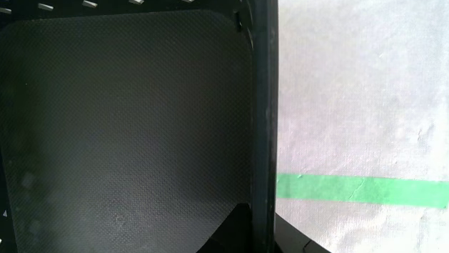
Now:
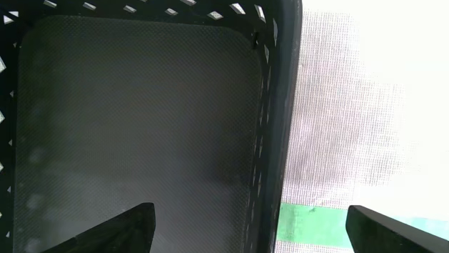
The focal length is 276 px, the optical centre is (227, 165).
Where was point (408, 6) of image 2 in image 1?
[348, 47]
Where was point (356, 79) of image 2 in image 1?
[321, 93]
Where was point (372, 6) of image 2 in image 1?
[327, 49]
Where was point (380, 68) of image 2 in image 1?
[335, 85]
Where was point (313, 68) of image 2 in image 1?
[294, 88]
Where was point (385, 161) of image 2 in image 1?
[344, 142]
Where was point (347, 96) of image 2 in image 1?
[317, 103]
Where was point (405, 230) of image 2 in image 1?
on the gripper
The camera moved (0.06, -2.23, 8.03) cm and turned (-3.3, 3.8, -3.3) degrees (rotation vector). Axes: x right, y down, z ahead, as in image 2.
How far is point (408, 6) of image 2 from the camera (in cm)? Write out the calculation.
In image 1: (348, 47)
Lens distortion: small
Without the rotation = (348, 47) rotated by (3.3, -3.8, 3.3) degrees = (336, 38)
Parallax in x = 336 − 408 = -72 px
Pixels from centre = 336 − 227 = 109 px
Depth = (focal length × move right − pixels from centre × move ahead) ÷ parallax = (276 × 0.06 − 109 × 8.03) ÷ (-72) = (16.56 − 875.27) ÷ (-72) = -858.71 ÷ (-72) = 11.9 cm
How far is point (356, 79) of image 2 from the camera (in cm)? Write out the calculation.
In image 1: (321, 93)
Lens distortion: small
Without the rotation = (321, 93) rotated by (3.3, -3.8, 3.3) degrees = (307, 82)
Parallax in x = 307 − 356 = -49 px
Pixels from centre = 307 − 227 = 80 px
Depth = (focal length × move right − pixels from centre × move ahead) ÷ parallax = (276 × 0.06 − 80 × 8.03) ÷ (-49) = (16.56 − 642.4) ÷ (-49) = -625.84 ÷ (-49) = 12.8 cm
